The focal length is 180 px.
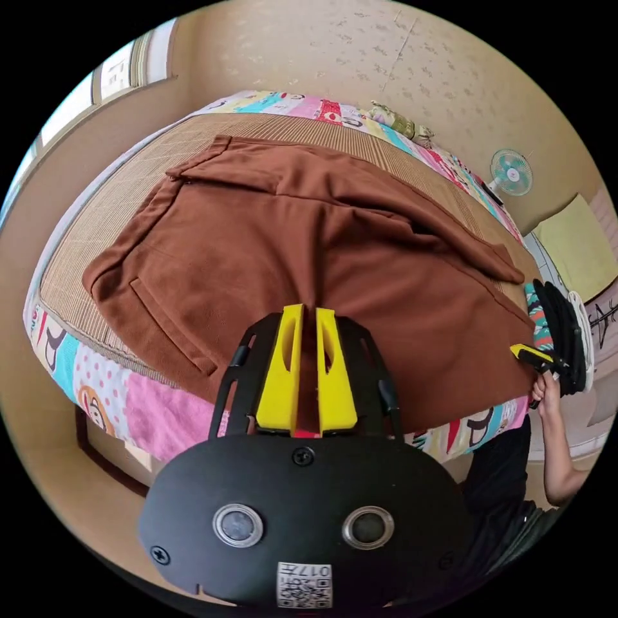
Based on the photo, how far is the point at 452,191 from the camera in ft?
1.704

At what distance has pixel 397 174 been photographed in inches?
15.94

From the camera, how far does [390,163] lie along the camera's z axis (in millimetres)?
427

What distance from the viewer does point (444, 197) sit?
0.459 meters

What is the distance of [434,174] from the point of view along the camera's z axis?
535mm

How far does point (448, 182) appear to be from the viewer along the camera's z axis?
1.826ft
